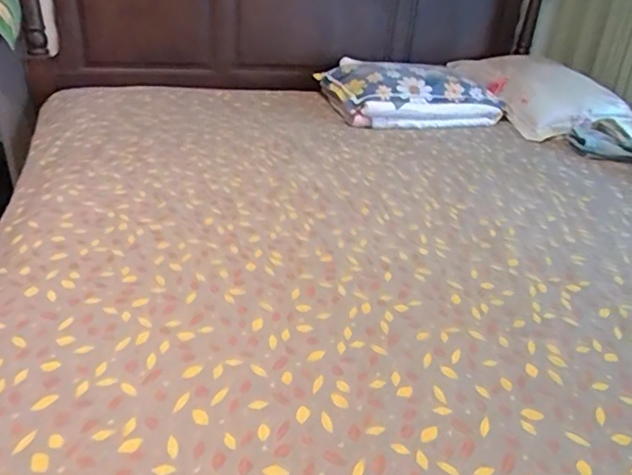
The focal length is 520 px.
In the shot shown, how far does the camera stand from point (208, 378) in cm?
70.6

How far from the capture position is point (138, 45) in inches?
68.94

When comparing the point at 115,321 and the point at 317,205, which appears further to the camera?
the point at 317,205

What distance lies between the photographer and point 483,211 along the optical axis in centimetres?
124.7

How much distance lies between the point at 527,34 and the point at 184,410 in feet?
6.499

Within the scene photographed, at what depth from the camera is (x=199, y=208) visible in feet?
3.712

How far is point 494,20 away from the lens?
2.145m

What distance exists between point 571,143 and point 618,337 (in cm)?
90.6

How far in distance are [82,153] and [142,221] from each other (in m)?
0.423

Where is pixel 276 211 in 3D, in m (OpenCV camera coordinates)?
(-0.088, -0.059, 1.161)

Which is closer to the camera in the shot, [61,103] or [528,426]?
[528,426]

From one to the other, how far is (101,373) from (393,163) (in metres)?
0.980

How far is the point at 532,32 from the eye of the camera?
2.054m

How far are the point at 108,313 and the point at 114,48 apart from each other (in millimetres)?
1227

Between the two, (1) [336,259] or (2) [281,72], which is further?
(2) [281,72]

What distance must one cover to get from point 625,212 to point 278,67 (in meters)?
1.274

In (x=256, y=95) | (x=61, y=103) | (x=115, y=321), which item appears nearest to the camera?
(x=115, y=321)

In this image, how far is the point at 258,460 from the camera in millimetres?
605

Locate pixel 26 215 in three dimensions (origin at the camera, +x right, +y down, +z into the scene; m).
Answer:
(-0.595, -0.045, 1.069)

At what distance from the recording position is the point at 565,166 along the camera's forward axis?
4.869 ft

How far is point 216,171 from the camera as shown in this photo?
133.2 cm

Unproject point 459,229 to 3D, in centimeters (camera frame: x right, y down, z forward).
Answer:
(31.5, -1.7, 114.1)

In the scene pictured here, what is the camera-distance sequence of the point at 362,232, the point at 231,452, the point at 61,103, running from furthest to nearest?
the point at 61,103 > the point at 362,232 > the point at 231,452
